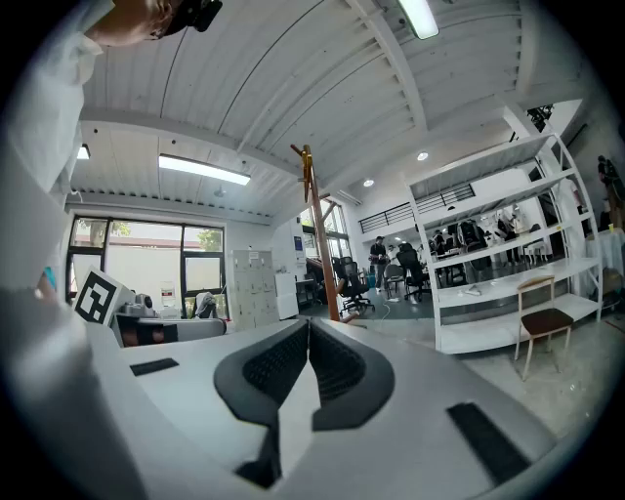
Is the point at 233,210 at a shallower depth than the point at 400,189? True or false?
true

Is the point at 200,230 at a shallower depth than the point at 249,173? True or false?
false

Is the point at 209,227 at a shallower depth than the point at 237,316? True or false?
false

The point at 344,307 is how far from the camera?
318 centimeters

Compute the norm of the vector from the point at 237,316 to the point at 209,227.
212 centimeters

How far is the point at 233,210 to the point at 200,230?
90 centimeters

